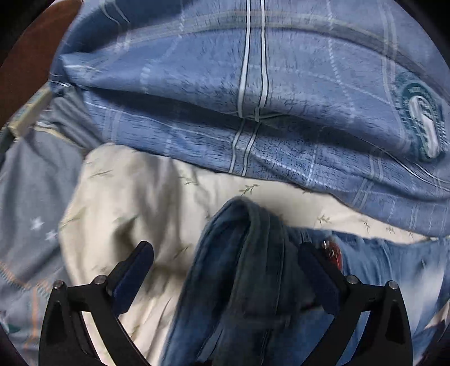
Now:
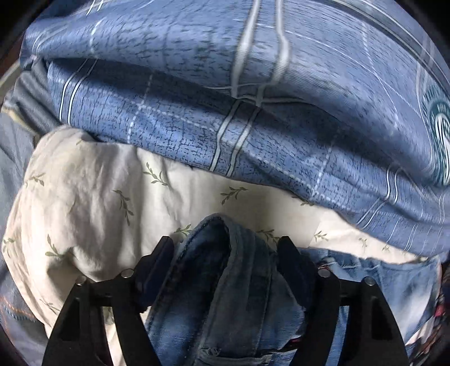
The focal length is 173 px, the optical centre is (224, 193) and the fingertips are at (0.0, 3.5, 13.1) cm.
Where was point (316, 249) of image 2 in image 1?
[321, 230]
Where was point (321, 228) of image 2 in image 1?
[323, 213]
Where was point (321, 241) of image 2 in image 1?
[325, 224]
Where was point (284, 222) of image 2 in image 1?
[291, 208]
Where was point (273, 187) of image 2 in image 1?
[279, 181]
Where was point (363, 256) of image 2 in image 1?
[367, 236]
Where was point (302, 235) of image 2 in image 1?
[308, 220]
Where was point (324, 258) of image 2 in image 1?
[328, 237]
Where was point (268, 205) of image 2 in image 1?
[277, 197]
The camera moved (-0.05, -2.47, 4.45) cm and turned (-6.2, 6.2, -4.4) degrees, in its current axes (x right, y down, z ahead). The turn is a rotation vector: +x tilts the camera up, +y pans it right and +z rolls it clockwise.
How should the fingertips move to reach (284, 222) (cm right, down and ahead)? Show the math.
Same point in image 1: (291, 208)
Lens distortion: small
Without the rotation = (291, 208) rotated by (6.2, -6.2, 4.4) degrees = (269, 193)
Disparity in y = 193 − 222 = -29 px
Pixels from centre = 193 − 193 = 0 px
Depth = (focal length × move down − pixels from centre × move ahead) / disparity = (173 × (-2.47) − 0 × 4.45) / (-29) = (-427.31 − 0) / (-29) = -427.31 / (-29) = 14.7 cm
Right of the camera ≈ 5.4 cm
Down from the camera ≈ 2.6 cm
Offset = (right, down, depth) − fingertips = (5.4, 2.6, 14.7) − (0.0, 3.5, 13.1) = (5.4, -0.9, 1.6) cm
If I closed now, would that point be between the fingertips? no
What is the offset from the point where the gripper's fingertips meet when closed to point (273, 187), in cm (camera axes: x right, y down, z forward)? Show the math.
Same point in image 1: (279, 181)
Lens distortion: small
Without the rotation = (279, 181) rotated by (6.2, -6.2, 4.4) degrees = (261, 166)
Disparity in y = 166 − 187 = -21 px
Pixels from centre = 166 − 193 = -27 px
Depth = (focal length × move down − pixels from centre × move ahead) / disparity = (173 × (-2.47) − (-27) × 4.45) / (-21) = (-427.31 − (-120.15)) / (-21) = -307.16 / (-21) = 14.6 cm
Right of the camera ≈ 4.3 cm
Down from the camera ≈ -0.5 cm
Offset = (right, down, depth) − fingertips = (4.3, -0.5, 14.6) − (0.0, 3.5, 13.1) = (4.3, -4.0, 1.5) cm
If I closed now, would that point be between the fingertips? no
